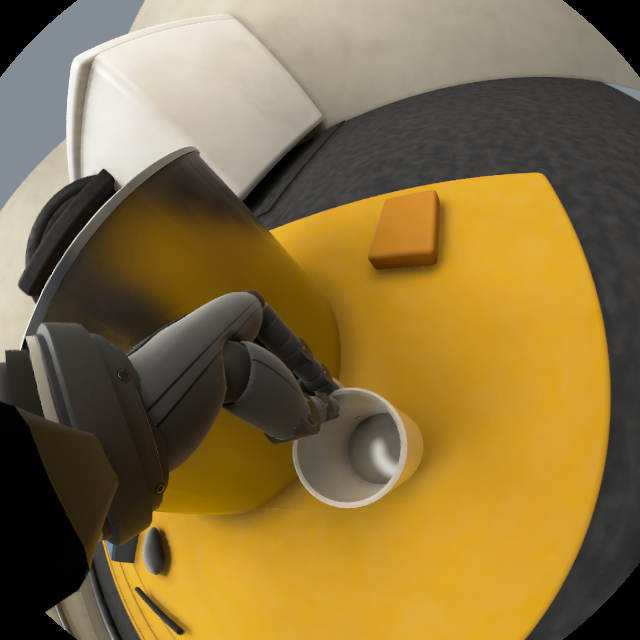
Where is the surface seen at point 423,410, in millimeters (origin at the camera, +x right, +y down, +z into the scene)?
(115, 100, 238)

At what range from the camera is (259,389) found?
0.277 ft

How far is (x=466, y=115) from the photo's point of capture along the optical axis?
2.041 ft

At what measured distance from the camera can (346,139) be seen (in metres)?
1.16

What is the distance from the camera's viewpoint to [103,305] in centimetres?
10.6

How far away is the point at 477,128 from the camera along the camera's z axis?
534mm

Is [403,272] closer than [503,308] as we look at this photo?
No

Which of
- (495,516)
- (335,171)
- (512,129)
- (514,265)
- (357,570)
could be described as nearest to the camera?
(495,516)

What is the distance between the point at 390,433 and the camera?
0.679 ft

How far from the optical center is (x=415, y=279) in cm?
33.6

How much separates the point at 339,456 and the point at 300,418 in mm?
134

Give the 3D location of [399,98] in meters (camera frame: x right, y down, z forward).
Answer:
(0.601, -1.673, 1.213)

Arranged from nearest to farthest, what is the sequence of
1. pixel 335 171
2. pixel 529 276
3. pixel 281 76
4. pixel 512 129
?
pixel 529 276, pixel 512 129, pixel 335 171, pixel 281 76

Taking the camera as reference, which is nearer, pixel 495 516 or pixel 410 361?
pixel 495 516

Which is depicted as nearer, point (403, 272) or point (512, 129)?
point (403, 272)

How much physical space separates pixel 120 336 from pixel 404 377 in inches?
11.10

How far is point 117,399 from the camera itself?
0.04m

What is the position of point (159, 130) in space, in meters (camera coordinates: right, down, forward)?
(-0.772, -0.912, 0.724)

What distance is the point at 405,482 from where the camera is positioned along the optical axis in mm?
205

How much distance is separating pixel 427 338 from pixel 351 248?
255mm

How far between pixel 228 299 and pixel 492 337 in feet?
0.89

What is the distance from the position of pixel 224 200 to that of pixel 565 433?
0.42 m

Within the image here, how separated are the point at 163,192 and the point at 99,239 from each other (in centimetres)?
6.7
